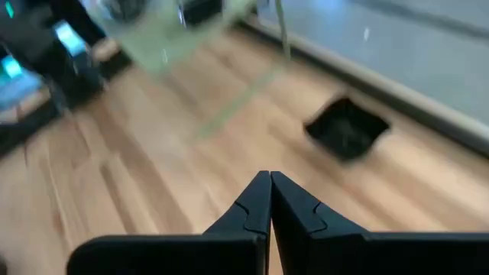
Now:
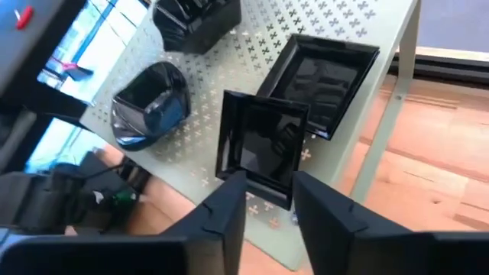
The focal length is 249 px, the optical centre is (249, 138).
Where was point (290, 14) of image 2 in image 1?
out of view
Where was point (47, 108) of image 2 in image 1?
[65, 10]
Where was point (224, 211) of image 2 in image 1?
on the gripper
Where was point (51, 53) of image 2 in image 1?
out of view
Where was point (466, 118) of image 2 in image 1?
[303, 84]
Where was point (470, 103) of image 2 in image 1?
[309, 78]
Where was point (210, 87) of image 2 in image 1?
[164, 4]
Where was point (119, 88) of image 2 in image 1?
out of view
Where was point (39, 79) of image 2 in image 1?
out of view
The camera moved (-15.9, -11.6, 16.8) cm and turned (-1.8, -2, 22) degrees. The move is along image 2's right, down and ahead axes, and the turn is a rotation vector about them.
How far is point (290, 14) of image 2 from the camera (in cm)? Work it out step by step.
Match in image 1: out of view, so can't triangulate
Depth by eye ≈ 21.0 cm
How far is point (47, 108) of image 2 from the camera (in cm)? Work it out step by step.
Match in image 1: (65, 10)
Lens distortion: small
Without the rotation = (65, 10) rotated by (1.8, 2, -22) degrees = (41, 80)
Parallax in y = 80 - 108 = -28 px
Pixels from centre = 80 - 138 = -58 px
Depth = (focal length × move down - pixels from centre × move ahead) / parallax = (249 × (-11.6) - (-58) × 16.8) / (-28) = (-2888.4 - (-974.4)) / (-28) = -1914 / (-28) = 68.4 cm
